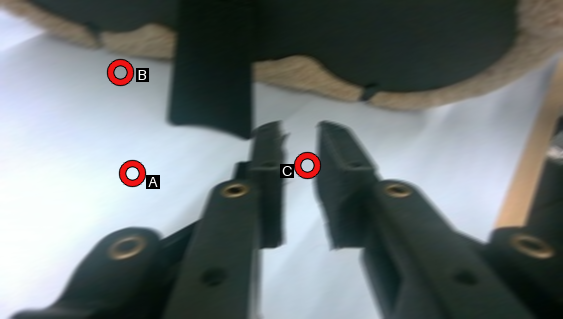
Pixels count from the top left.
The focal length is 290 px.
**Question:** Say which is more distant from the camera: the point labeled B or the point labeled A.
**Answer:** The point labeled B, by depth.

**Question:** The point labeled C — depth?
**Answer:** 176 millimeters from the camera.

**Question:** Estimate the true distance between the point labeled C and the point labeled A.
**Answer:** 100 millimeters or so.

